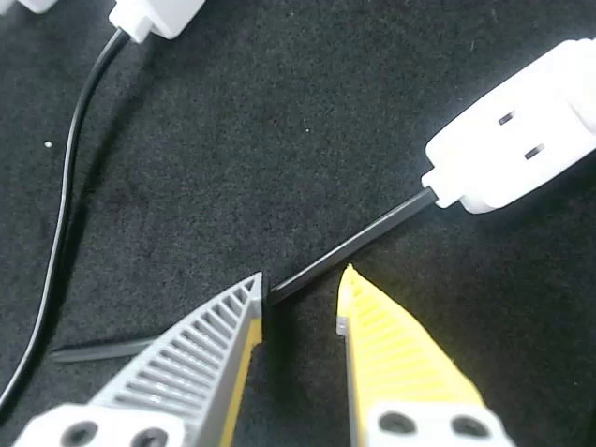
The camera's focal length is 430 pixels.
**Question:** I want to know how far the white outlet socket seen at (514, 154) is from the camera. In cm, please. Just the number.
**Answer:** 12.1

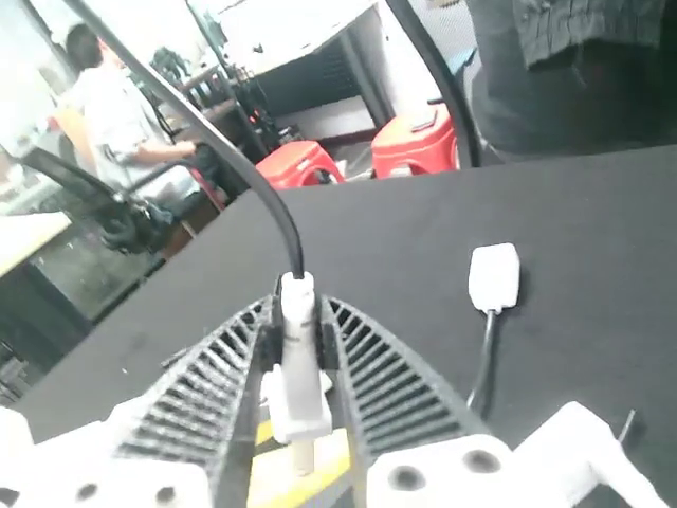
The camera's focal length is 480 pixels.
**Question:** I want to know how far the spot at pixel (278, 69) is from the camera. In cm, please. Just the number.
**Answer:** 253.7

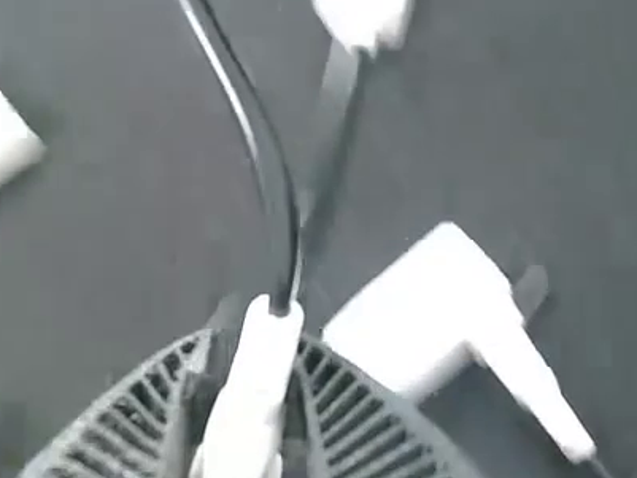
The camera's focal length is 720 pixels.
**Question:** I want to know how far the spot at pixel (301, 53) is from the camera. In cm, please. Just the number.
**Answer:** 26.6

